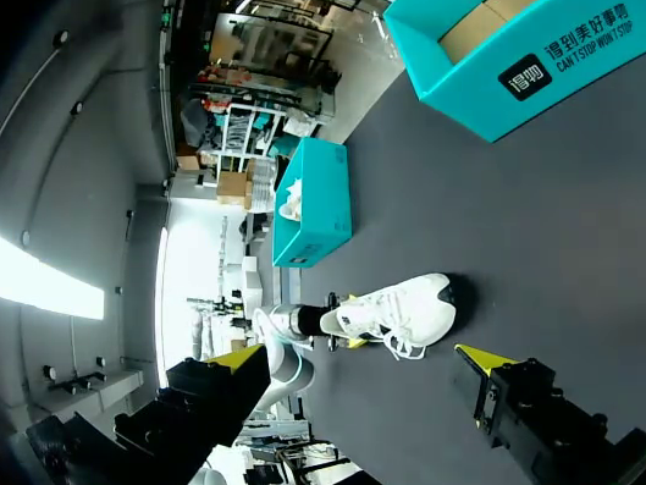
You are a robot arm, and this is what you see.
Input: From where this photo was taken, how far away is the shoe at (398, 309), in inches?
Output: The depth is 14 in.
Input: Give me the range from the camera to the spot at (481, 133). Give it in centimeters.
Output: About 27 cm.
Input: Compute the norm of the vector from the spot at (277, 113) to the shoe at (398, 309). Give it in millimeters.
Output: That's roughly 3486 mm.
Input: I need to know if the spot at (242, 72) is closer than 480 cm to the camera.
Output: yes
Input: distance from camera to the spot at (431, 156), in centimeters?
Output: Roughly 41 cm.
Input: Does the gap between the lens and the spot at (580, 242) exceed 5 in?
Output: yes
